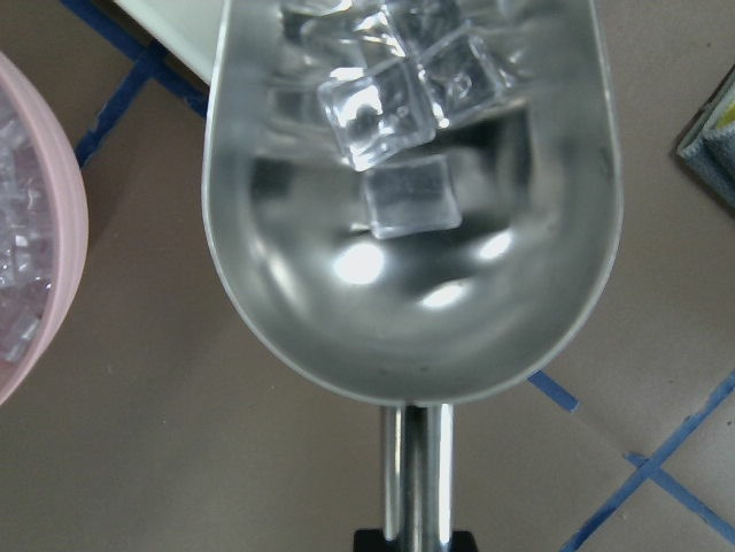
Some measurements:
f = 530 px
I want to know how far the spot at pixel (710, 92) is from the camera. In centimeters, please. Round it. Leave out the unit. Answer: 31
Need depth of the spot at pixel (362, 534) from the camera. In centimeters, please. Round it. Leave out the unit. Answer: 12
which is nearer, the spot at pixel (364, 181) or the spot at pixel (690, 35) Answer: spot at pixel (364, 181)
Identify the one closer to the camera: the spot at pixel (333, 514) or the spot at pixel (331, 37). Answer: spot at pixel (331, 37)
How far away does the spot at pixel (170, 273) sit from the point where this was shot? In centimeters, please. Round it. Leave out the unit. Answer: 30
